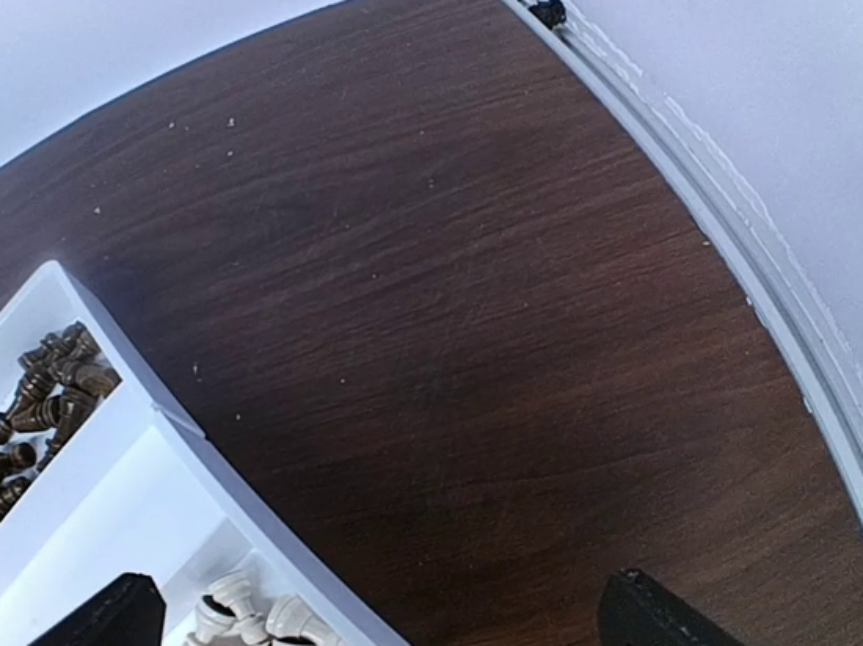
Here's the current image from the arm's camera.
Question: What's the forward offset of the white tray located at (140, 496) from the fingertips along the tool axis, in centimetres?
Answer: 10.2

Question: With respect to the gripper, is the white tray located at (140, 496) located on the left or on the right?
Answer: left

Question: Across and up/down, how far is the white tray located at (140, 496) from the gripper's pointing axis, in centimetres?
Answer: 10.5 to the left, 6.6 down

